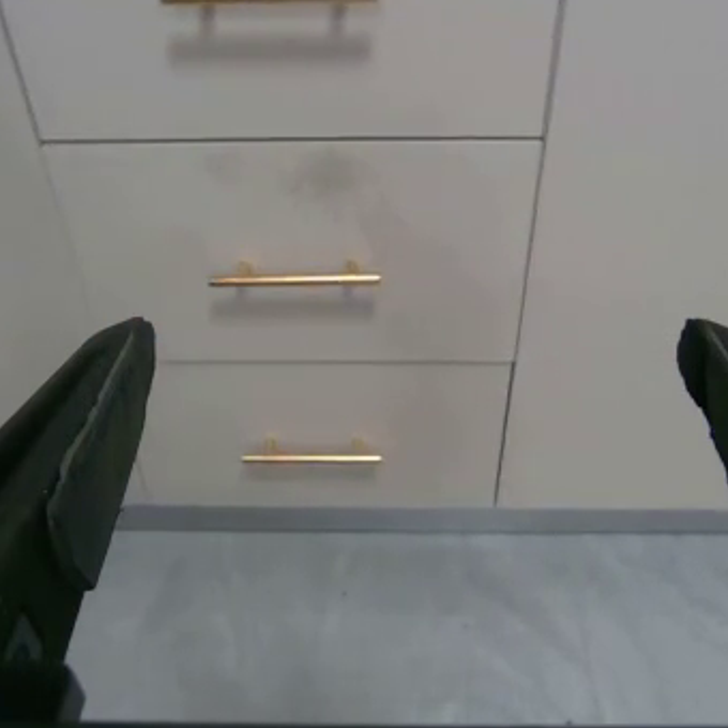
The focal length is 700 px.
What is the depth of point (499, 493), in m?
0.782
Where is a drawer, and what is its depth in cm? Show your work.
Pixel: (422, 63)
Edge pixels: (18, 54), (549, 54)
Apparent size = 549 - 18 = 531 px
Actual size: about 38.0 cm
Distance = focal length * actual size / apparent size = 700 * 38.0 / 531 = 50.1 cm
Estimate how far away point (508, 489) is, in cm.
77.6
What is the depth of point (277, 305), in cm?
62.9
